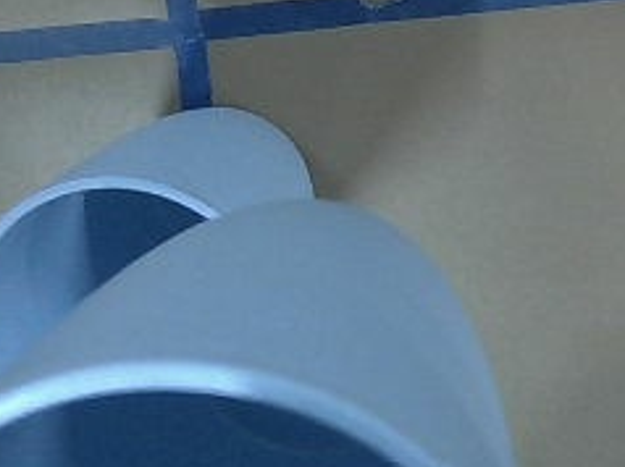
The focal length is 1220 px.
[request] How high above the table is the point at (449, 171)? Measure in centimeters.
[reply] It's 0.0 cm up.
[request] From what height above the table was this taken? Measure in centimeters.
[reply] It's 36.0 cm up.
